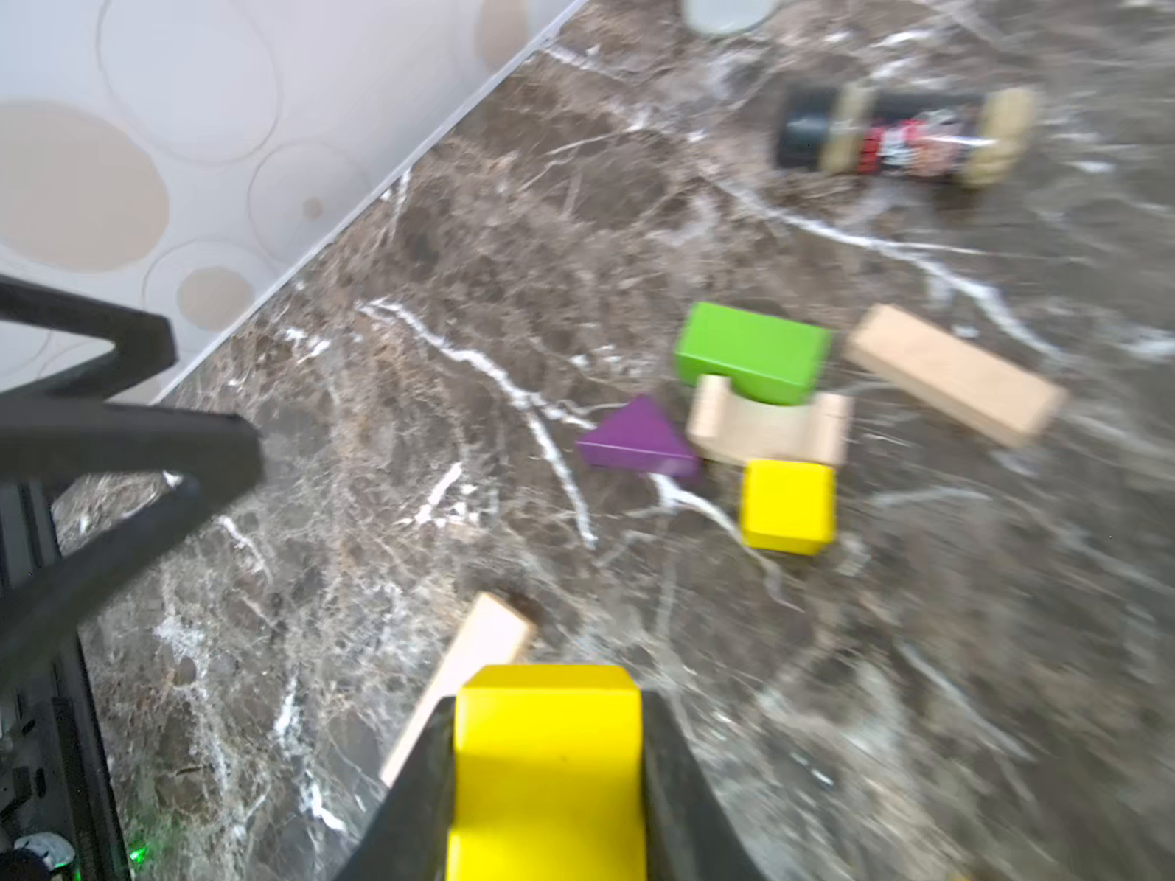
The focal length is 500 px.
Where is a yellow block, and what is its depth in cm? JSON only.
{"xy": [548, 729], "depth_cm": 7.6}
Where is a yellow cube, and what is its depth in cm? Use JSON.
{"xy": [789, 492], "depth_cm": 20.4}
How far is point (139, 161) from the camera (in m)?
0.345
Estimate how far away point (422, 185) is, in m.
0.380
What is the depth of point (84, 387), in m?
0.148
